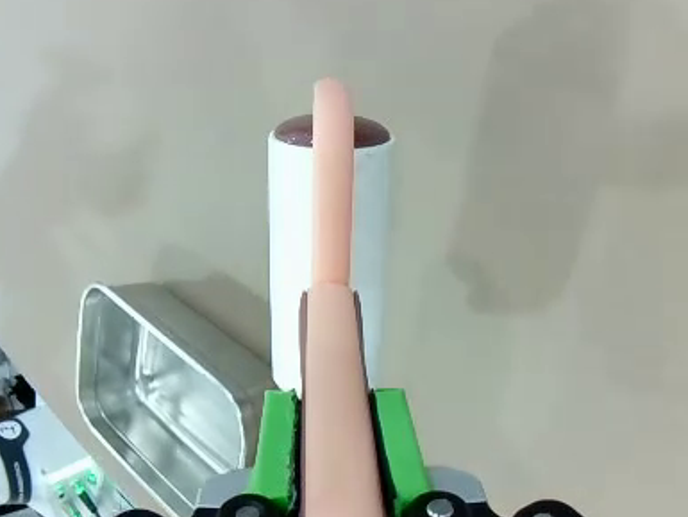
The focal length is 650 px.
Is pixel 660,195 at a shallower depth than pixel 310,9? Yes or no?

Yes

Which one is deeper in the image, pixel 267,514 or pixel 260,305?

pixel 260,305

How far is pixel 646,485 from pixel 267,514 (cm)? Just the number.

23.1

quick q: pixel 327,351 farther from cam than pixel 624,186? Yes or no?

No

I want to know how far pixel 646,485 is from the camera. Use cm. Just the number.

26.8

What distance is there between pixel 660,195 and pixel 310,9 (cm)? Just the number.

22.0

